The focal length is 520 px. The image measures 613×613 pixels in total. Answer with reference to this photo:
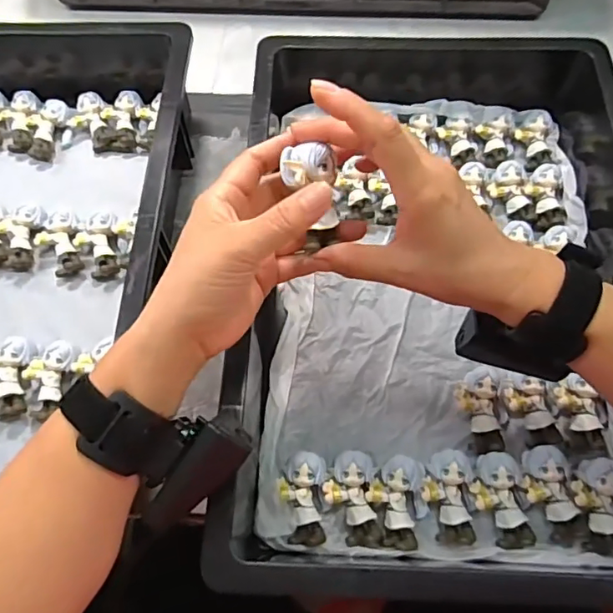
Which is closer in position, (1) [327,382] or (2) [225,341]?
(2) [225,341]

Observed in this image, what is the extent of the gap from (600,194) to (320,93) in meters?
0.318

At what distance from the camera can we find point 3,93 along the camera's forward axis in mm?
500

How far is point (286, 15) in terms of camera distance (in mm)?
588

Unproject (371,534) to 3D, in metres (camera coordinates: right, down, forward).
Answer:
(0.044, 0.155, 0.352)

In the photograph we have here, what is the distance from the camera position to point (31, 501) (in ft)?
0.780

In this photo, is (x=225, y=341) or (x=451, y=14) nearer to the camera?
(x=225, y=341)

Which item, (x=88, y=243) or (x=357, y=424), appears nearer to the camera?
(x=357, y=424)

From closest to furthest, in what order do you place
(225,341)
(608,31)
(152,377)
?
(152,377) < (225,341) < (608,31)

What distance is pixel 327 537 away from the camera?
1.189ft

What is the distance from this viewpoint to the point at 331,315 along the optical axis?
0.436 m

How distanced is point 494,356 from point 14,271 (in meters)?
0.394

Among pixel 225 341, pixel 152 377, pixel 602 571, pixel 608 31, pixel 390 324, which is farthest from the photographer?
pixel 608 31

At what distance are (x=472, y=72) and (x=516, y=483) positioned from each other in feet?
1.263

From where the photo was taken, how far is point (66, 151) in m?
0.502

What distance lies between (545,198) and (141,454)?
389mm

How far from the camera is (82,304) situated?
440 millimetres

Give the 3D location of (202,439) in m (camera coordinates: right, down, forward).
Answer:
(-0.055, 0.071, 0.277)

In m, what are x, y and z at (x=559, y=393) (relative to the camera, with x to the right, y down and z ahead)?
(0.188, 0.065, 0.386)

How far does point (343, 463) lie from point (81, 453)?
0.183 meters

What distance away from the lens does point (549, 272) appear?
287 mm

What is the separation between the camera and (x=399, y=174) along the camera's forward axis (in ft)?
0.862

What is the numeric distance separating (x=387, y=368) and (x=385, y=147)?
20.4cm
